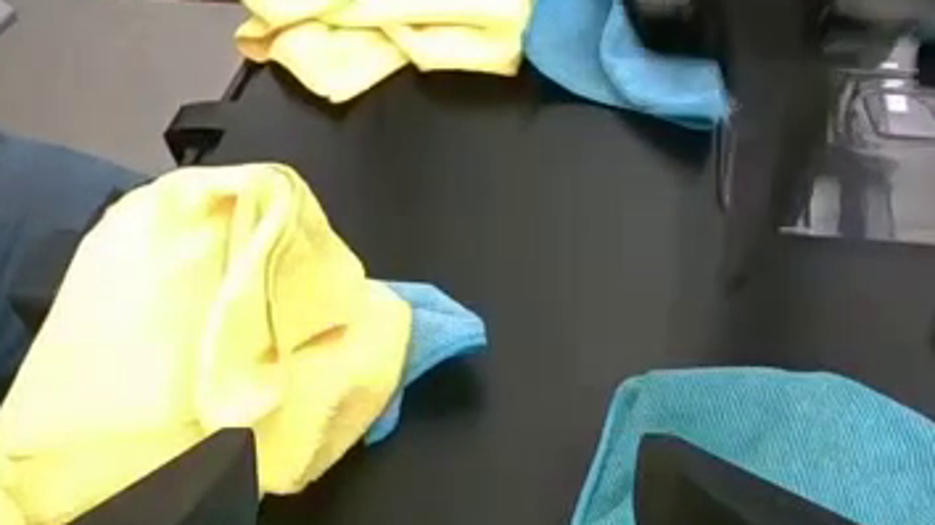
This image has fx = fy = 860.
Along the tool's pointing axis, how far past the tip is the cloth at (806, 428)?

About 7.5 inches

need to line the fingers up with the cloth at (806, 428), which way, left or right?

Right

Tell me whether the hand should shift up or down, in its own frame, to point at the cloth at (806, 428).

Down

